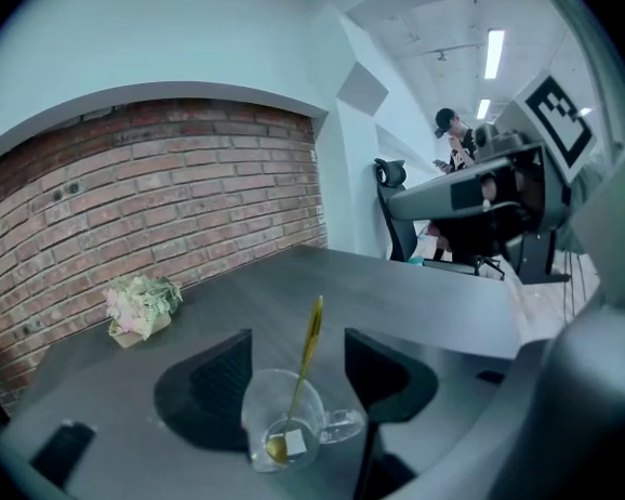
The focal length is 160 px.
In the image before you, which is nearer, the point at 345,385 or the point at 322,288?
the point at 345,385

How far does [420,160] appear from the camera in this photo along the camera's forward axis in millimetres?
2053

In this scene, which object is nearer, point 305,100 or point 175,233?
point 175,233

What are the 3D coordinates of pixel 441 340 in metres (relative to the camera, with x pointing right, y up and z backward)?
(0.205, -0.141, -0.201)

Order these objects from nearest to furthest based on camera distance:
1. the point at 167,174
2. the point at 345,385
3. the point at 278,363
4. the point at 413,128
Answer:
the point at 345,385, the point at 278,363, the point at 167,174, the point at 413,128

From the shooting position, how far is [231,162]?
54.3cm

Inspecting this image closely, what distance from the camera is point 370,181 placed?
892 mm

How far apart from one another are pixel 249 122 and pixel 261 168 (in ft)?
0.678

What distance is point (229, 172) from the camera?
54.5cm

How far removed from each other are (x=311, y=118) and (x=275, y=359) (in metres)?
1.052

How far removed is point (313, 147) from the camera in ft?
2.660

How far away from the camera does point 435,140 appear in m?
2.645

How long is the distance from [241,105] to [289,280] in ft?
2.395

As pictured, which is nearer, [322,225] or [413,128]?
[322,225]

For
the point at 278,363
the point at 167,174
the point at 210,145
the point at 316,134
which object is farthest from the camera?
the point at 316,134

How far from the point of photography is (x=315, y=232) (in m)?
0.907

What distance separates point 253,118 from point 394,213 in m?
0.752

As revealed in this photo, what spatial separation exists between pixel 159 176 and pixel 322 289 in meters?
0.620

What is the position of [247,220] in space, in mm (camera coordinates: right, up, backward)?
(-265, 122, -624)

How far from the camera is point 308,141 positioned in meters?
0.783

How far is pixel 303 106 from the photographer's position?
60.5 cm

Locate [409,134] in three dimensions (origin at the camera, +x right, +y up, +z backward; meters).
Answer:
(1.165, 1.368, -1.557)

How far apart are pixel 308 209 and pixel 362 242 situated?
1.191 ft
